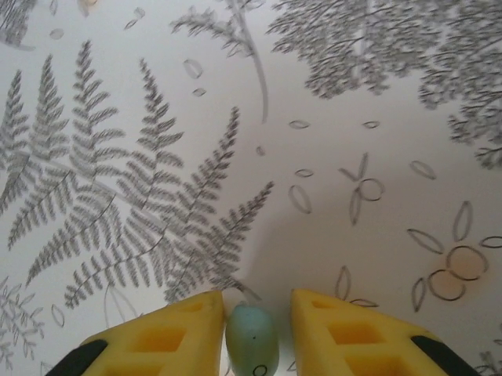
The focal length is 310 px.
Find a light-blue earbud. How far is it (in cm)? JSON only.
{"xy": [252, 337], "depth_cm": 8.8}
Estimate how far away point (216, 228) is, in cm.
10.4
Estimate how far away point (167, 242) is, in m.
0.109
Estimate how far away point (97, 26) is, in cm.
12.3
